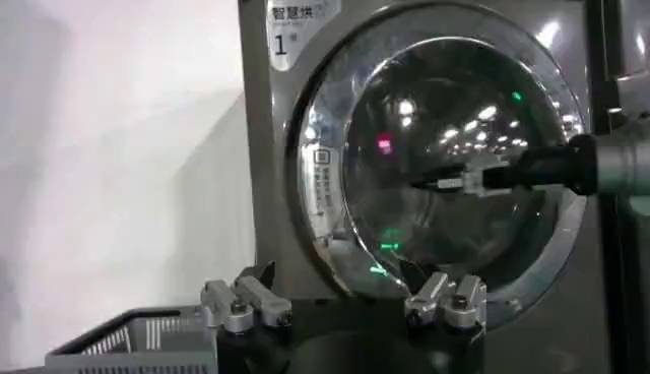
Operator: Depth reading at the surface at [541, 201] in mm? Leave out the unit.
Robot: 569
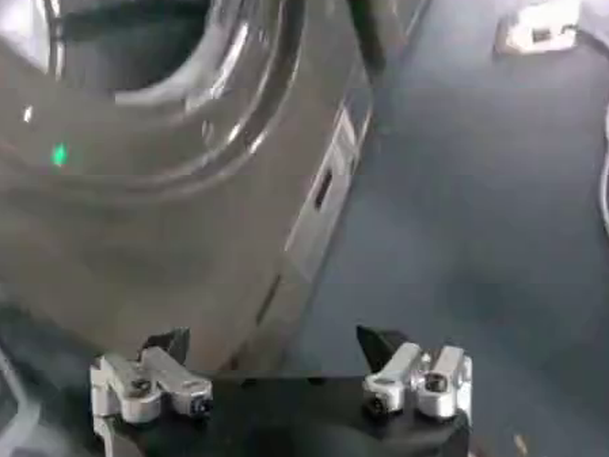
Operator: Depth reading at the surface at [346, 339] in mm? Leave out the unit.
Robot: 736
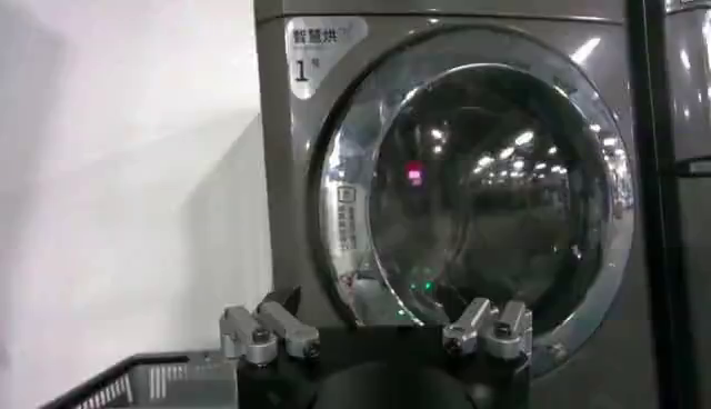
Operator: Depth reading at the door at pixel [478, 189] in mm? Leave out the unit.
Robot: 609
